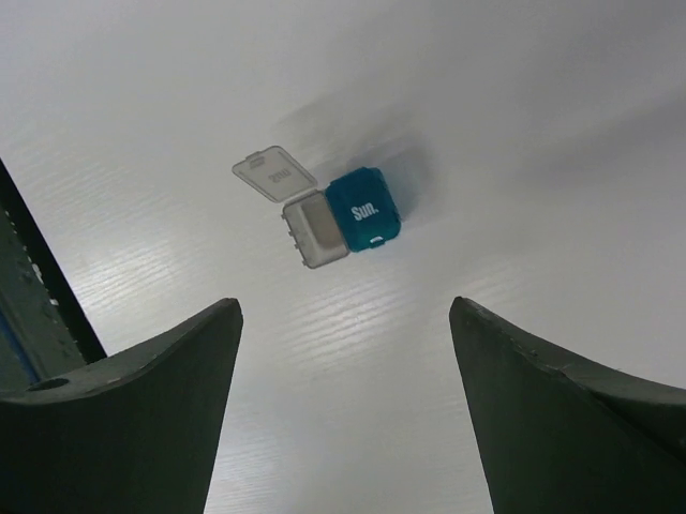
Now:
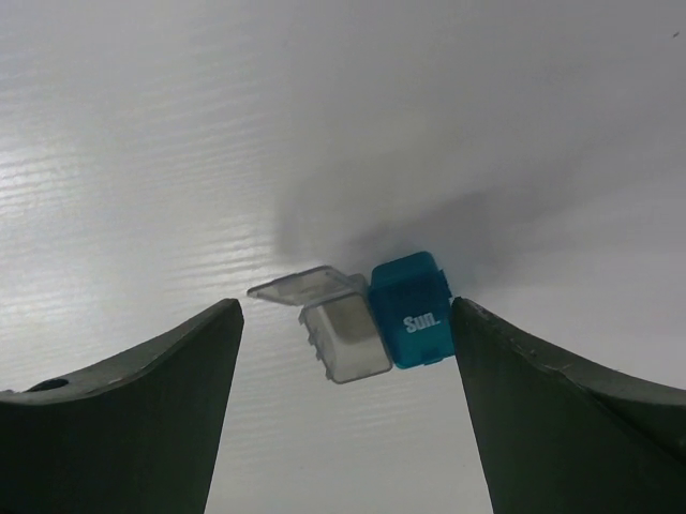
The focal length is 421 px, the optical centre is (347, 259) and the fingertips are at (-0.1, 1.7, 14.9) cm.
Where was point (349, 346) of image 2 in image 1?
[324, 249]
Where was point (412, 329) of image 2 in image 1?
[358, 217]
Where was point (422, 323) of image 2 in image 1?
[366, 212]
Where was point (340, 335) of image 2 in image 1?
[318, 240]
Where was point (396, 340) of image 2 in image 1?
[349, 230]
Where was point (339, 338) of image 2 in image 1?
[317, 243]
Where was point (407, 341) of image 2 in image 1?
[357, 229]
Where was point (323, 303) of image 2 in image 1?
[298, 203]
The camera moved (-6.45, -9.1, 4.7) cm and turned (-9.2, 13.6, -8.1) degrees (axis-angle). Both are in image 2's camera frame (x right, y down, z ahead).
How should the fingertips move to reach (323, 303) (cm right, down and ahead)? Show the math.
Same point in image 1: (298, 203)
Lens distortion: small
Corrected for the turn = (298, 203) rotated by (9.2, -13.6, 8.1) degrees = (202, 112)
Parallax in y = 112 − 303 = -191 px
Pixels from centre = 112 − 259 = -147 px
Depth = (focal length × move down − pixels from centre × move ahead) / parallax = (421 × (-9.1) − (-147) × 4.7) / (-191) = (-3831.1 − (-690.9)) / (-191) = -3140.2 / (-191) = 16.4 cm
Right of the camera = (x − centre x) × depth / focal length = (323 − 347) × 16.4 / 421 = -0.9 cm
Down from the camera = (y − centre y) × depth / focal length = (303 − 259) × 16.4 / 421 = 1.7 cm
From the fingertips = (right, down, depth) − fingertips = (-0.9, 1.7, 16.4) − (-0.1, 1.7, 14.9) = (-0.8, 0.0, 1.5) cm
Is that point where the fingertips would close? maybe
